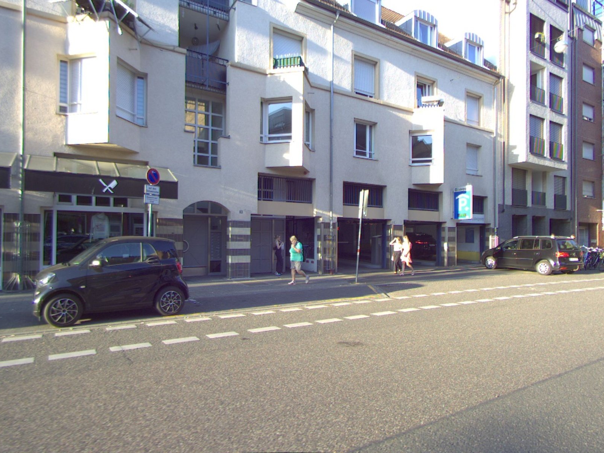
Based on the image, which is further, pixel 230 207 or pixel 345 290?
pixel 230 207

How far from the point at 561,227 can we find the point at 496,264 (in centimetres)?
1140

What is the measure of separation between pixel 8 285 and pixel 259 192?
8.78 meters

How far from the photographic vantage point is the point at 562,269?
56.2ft

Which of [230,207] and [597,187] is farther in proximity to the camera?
[597,187]

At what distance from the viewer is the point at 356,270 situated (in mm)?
15905

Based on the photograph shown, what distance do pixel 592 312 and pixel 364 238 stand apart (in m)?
23.7

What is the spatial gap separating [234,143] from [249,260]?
4603 mm

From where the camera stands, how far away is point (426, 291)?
10940 millimetres

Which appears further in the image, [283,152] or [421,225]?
[421,225]

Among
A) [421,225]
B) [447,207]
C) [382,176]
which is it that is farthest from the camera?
[421,225]

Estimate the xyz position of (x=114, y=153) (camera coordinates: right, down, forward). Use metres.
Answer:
(-5.73, -2.16, 11.18)

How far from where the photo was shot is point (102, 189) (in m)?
9.80

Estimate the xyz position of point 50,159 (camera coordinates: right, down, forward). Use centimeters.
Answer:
(-714, -183, 1032)

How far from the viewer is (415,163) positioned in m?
18.3

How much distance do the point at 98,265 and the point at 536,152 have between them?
2514 cm

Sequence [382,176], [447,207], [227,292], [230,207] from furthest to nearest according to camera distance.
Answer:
[447,207], [382,176], [230,207], [227,292]

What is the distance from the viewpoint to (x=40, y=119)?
1019 cm

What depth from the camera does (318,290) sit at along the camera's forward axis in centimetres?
1070

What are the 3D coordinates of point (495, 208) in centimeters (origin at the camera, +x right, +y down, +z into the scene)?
(1132, -100, 2231)

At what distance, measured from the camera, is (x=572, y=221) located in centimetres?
2752

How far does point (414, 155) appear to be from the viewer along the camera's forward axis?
2174 cm

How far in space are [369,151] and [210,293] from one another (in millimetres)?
10713
